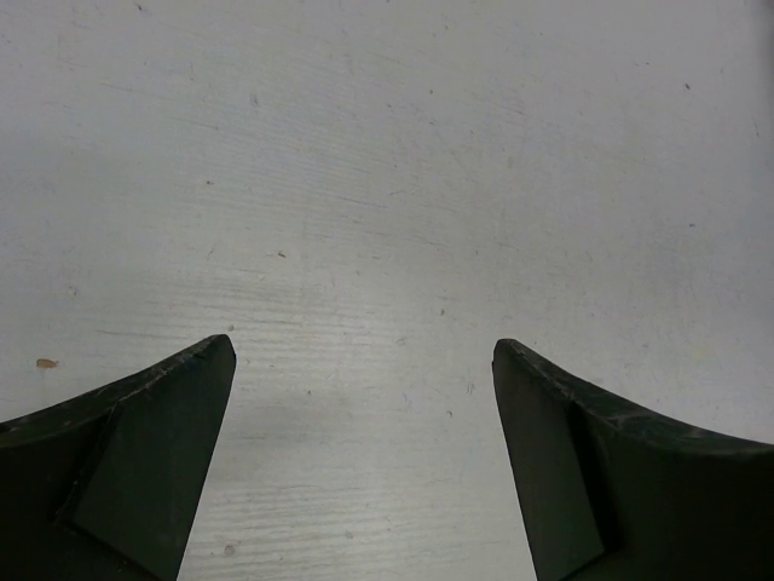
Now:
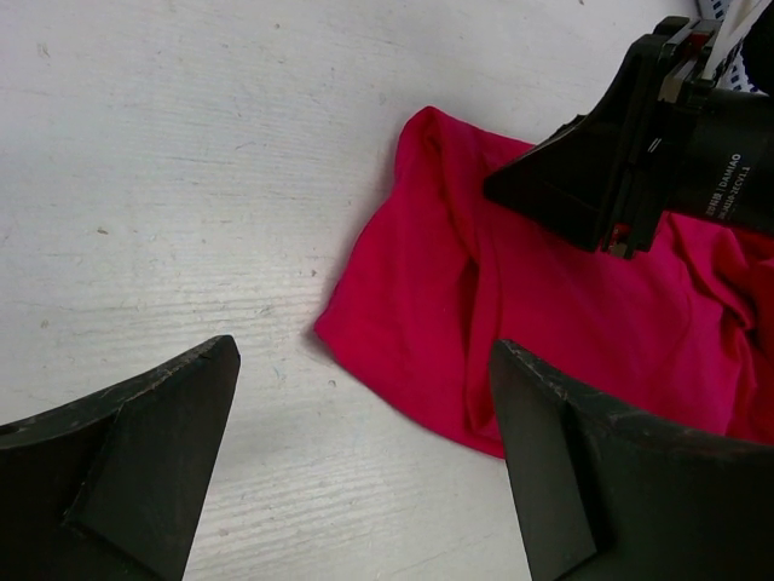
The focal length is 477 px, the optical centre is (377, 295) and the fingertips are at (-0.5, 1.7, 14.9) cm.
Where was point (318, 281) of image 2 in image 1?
[445, 319]
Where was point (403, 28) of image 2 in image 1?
[532, 101]
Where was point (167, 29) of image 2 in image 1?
[346, 88]
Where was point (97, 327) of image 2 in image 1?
[269, 336]
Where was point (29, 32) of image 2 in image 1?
[246, 84]
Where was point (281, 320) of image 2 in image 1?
[412, 350]
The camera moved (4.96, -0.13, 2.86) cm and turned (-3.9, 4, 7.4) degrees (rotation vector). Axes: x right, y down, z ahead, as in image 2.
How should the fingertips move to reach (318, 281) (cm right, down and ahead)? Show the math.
Same point in image 1: (445, 319)
Lens distortion: small
With the camera's turn undone = (445, 319) rotated by (3.9, -4, -7.4) degrees = (412, 280)
Shift in x = 412 - 318 = 94 px
Pixels from centre = 412 - 377 = 35 px
Depth = (focal length × move right - pixels from centre × move ahead) / shift = (477 × 4.96 - 35 × 2.86) / 94 = (2365.92 - 100.1) / 94 = 2265.82 / 94 = 24.1 cm
Right of the camera = (x - centre x) × depth / focal length = (318 - 377) × 24.1 / 477 = -3.0 cm
Down from the camera = (y - centre y) × depth / focal length = (281 - 295) × 24.1 / 477 = -0.7 cm
From the fingertips = (right, down, depth) - fingertips = (-3.0, -0.7, 24.1) - (-0.5, 1.7, 14.9) = (-2.5, -2.4, 9.2) cm
Between the fingers? no
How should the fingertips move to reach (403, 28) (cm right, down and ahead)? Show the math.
Same point in image 1: (532, 101)
Lens distortion: small
With the camera's turn undone = (532, 101) rotated by (3.9, -4, -7.4) degrees = (472, 49)
Shift in x = 472 - 403 = 69 px
Pixels from centre = 472 - 377 = 95 px
Depth = (focal length × move right - pixels from centre × move ahead) / shift = (477 × 4.96 - 95 × 2.86) / 69 = (2365.92 - 271.7) / 69 = 2094.22 / 69 = 30.4 cm
Right of the camera ≈ 1.6 cm
Down from the camera ≈ -17.2 cm
From the fingertips = (right, down, depth) - fingertips = (1.6, -17.2, 30.4) - (-0.5, 1.7, 14.9) = (2.1, -18.9, 15.5) cm
Between the fingers? no
